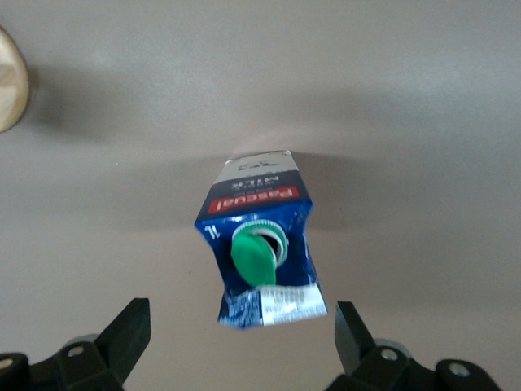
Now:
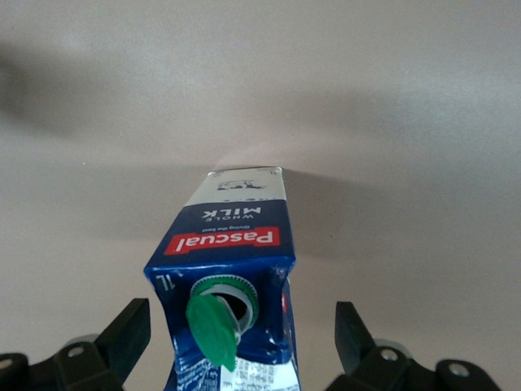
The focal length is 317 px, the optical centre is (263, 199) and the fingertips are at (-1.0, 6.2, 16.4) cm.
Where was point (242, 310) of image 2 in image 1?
[275, 244]
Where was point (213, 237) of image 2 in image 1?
[244, 198]
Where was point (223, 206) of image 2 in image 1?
[247, 179]
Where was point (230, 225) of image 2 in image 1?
[256, 189]
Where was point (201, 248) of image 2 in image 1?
[236, 205]
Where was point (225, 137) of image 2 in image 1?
[238, 128]
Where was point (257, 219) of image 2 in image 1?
[277, 183]
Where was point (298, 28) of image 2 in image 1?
[294, 27]
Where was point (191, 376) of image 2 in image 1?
[239, 306]
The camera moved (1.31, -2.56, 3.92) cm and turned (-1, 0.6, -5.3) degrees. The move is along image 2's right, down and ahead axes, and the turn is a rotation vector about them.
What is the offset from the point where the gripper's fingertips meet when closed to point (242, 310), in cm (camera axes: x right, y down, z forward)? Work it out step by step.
In image 1: (275, 244)
Lens distortion: small
Without the rotation = (275, 244) rotated by (1, -0.6, 5.3) degrees = (268, 239)
Parallax in y = 239 - 310 = -71 px
Pixels from centre = 239 - 199 = 40 px
Depth = (focal length * move down - pixels from centre * move ahead) / parallax = (317 * (-2.56) - 40 * 3.92) / (-71) = (-811.52 - 156.8) / (-71) = -968.32 / (-71) = 13.6 cm
Right of the camera = (x - centre x) * depth / focal length = (242 - 263) * 13.6 / 317 = -0.9 cm
Down from the camera = (y - centre y) * depth / focal length = (310 - 199) * 13.6 / 317 = 4.8 cm
From the fingertips = (right, down, depth) - fingertips = (-0.9, 4.8, 13.6) - (-1.0, 6.2, 16.4) = (0.1, -1.4, -2.8) cm
Between the fingers? maybe
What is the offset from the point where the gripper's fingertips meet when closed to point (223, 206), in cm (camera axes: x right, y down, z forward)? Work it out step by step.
In image 1: (247, 179)
Lens distortion: small
Without the rotation = (247, 179) rotated by (1, -0.6, 5.3) degrees = (246, 172)
Parallax in y = 172 - 206 = -34 px
Pixels from centre = 172 - 199 = -27 px
Depth = (focal length * move down - pixels from centre * move ahead) / parallax = (317 * (-2.56) - (-27) * 3.92) / (-34) = (-811.52 - (-105.84)) / (-34) = -705.68 / (-34) = 20.8 cm
Right of the camera = (x - centre x) * depth / focal length = (223 - 263) * 20.8 / 317 = -2.6 cm
Down from the camera = (y - centre y) * depth / focal length = (206 - 199) * 20.8 / 317 = 0.5 cm
From the fingertips = (right, down, depth) - fingertips = (-2.6, 0.5, 20.8) - (-1.0, 6.2, 16.4) = (-1.6, -5.7, 4.4) cm
Between the fingers? no
